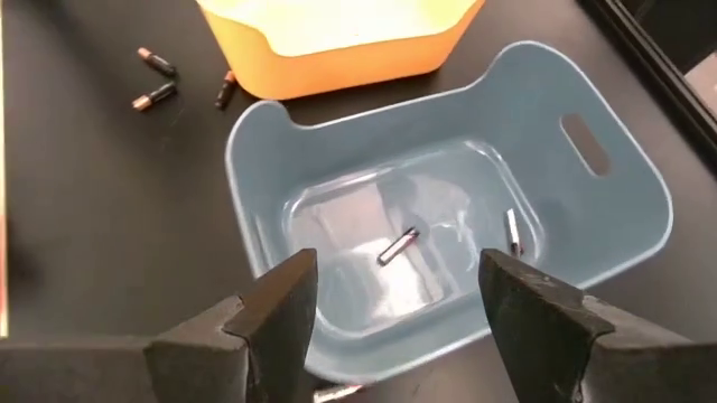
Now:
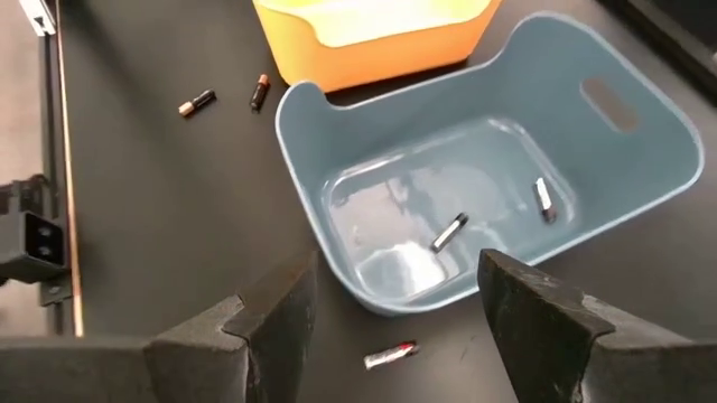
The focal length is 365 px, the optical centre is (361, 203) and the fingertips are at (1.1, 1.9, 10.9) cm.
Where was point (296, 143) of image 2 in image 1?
[248, 168]
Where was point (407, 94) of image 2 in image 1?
[378, 115]
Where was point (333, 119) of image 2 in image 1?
[296, 138]
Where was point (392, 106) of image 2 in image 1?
[362, 127]
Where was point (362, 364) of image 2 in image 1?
[310, 398]
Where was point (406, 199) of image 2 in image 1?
[373, 222]
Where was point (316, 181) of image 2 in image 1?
[273, 203]
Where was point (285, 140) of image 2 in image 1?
[234, 168]
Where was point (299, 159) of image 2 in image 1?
[255, 183]
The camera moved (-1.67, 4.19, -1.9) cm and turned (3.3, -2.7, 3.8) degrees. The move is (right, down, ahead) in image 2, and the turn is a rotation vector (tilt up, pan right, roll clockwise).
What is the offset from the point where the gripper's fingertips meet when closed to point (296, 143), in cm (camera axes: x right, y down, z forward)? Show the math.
In image 1: (248, 168)
Lens distortion: small
Without the rotation = (248, 168) rotated by (-3.3, 2.7, -3.8) degrees = (266, 196)
Parallax in y = 196 - 143 = 53 px
Pixels from centre = 196 - 203 = -7 px
Depth = (focal length * move down - pixels from centre * move ahead) / parallax = (365 * 4.19 - (-7) * (-1.9)) / 53 = (1529.35 - 13.3) / 53 = 1516.05 / 53 = 28.6 cm
Right of the camera = (x - centre x) * depth / focal length = (296 - 361) * 28.6 / 365 = -5.1 cm
Down from the camera = (y - centre y) * depth / focal length = (143 - 203) * 28.6 / 365 = -4.7 cm
From the fingertips = (right, down, depth) - fingertips = (-5.1, -4.7, 28.6) - (1.1, 1.9, 10.9) = (-6.2, -6.6, 17.7) cm
Between the fingers? no
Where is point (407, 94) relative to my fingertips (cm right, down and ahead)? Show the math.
In image 1: (378, 115)
Lens distortion: small
Without the rotation = (378, 115) rotated by (-3.3, 2.7, -3.8) degrees = (390, 135)
Parallax in y = 135 - 94 = 41 px
Pixels from centre = 135 - 203 = -68 px
Depth = (focal length * move down - pixels from centre * move ahead) / parallax = (365 * 4.19 - (-68) * (-1.9)) / 41 = (1529.35 - 129.2) / 41 = 1400.15 / 41 = 34.2 cm
Right of the camera = (x - centre x) * depth / focal length = (407 - 361) * 34.2 / 365 = 4.3 cm
Down from the camera = (y - centre y) * depth / focal length = (94 - 203) * 34.2 / 365 = -10.2 cm
From the fingertips = (right, down, depth) - fingertips = (4.3, -10.2, 34.2) - (1.1, 1.9, 10.9) = (3.2, -12.1, 23.3) cm
Between the fingers? no
